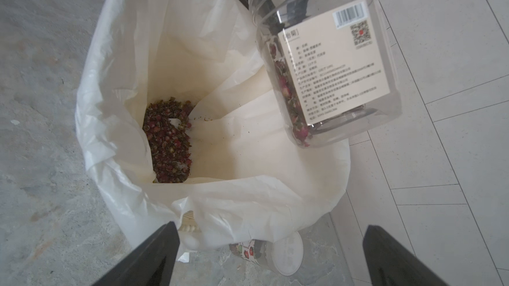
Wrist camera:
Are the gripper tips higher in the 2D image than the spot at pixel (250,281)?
yes
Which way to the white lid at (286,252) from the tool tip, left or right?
right
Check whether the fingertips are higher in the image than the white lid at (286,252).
yes
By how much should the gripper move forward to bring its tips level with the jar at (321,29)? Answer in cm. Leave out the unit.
6.5
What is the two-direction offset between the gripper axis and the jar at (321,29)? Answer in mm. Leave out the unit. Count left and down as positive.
-30, -82
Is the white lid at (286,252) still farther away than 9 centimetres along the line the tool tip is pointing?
yes
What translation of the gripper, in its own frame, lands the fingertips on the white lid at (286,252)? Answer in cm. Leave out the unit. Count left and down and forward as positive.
-2.5, 21.3, 12.3
